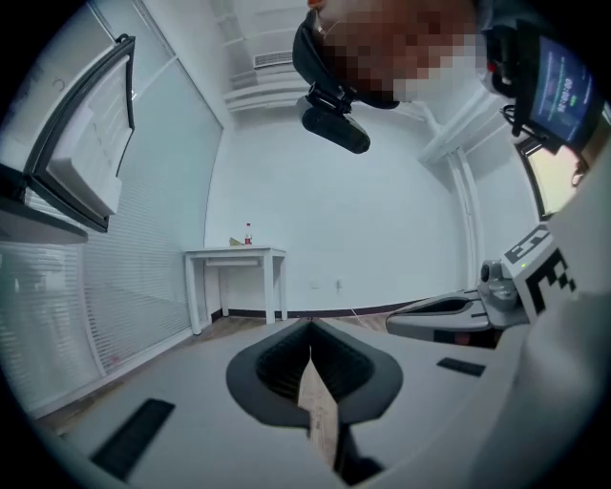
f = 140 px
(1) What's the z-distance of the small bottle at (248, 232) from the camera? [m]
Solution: About 1.20 m
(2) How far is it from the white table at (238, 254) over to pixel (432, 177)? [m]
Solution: About 2.54 m
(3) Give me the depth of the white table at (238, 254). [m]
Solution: About 0.96 m
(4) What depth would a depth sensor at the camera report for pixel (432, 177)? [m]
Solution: About 1.52 m
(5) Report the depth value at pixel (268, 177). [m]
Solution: About 1.54 m
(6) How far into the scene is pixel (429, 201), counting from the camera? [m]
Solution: About 1.50 m
